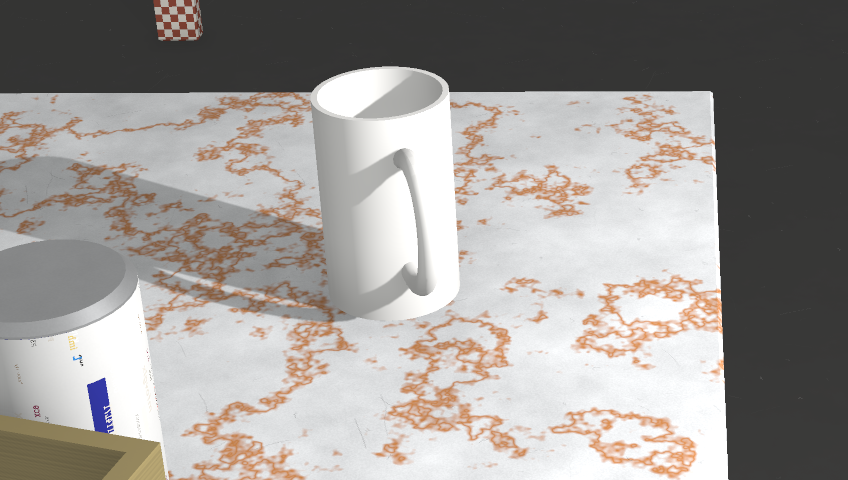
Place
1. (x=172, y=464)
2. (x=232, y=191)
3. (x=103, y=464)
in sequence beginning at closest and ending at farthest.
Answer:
(x=103, y=464) < (x=172, y=464) < (x=232, y=191)

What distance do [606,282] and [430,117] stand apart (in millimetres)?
132

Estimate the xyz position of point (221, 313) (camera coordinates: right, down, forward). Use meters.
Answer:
(-0.100, 0.036, 0.861)

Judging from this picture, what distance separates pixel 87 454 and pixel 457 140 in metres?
0.443

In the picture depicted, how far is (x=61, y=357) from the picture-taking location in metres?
0.645

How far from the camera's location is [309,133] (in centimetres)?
104.9

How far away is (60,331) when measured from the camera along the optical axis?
0.641 m

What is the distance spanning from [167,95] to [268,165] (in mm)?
137

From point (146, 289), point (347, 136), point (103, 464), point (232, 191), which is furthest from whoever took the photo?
point (232, 191)

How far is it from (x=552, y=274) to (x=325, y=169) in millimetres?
133

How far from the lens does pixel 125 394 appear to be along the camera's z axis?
0.669 metres

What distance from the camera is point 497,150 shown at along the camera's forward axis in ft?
3.320

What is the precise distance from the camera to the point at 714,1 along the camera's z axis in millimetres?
2979

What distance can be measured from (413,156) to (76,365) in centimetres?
20.7

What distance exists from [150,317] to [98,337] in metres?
0.211

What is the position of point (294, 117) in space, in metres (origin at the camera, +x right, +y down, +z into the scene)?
(-0.080, -0.076, 1.072)

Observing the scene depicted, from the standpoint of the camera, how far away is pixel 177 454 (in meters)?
0.753

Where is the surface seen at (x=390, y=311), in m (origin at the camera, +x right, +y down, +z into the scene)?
(-0.016, 0.035, 0.842)

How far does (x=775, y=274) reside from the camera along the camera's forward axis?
2.126 m

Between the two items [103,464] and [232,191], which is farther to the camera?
[232,191]

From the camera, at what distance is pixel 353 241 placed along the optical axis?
0.829 meters

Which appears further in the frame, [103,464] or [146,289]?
[146,289]

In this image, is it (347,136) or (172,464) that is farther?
(347,136)
